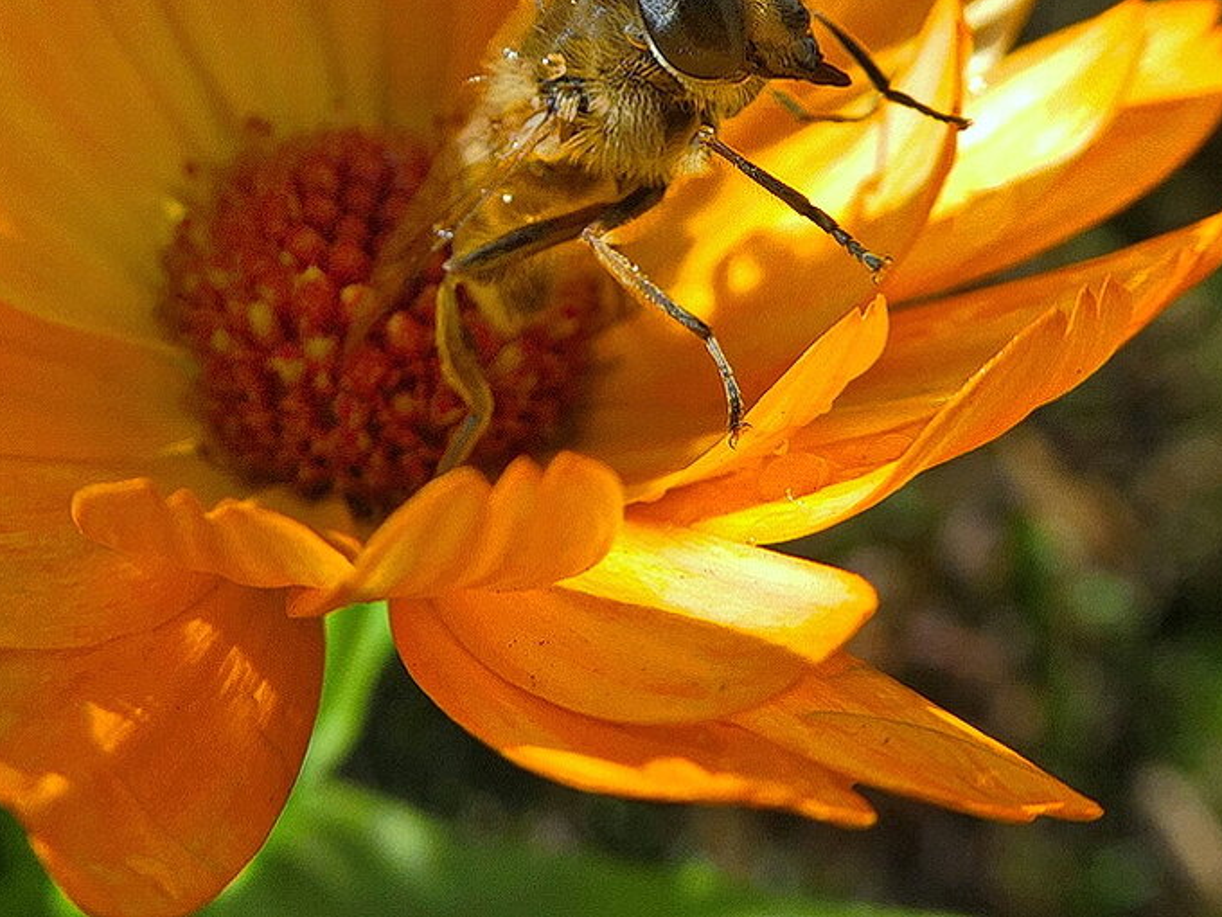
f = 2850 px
Prompt: How far is the hoverfly at x=613, y=121 from where the picture was taken? A rough figure will do.
Response: Close to 68 mm.

Prompt: The hoverfly at x=613, y=121 and pixel x=717, y=495: distance? A rough figure will do.
Response: Somewhere around 10 mm.

Prompt: pixel x=225, y=72 or pixel x=746, y=599 nearer to camera
Response: Pixel x=746, y=599 is in front.

Prompt: How much distance separates the camera from the red-brown disc floret at x=304, y=347? A rough figure will do.
Response: 74 mm, roughly.

Prompt: Pixel x=717, y=495 is less than 85 mm from camera, true? (yes/no)
Response: Yes

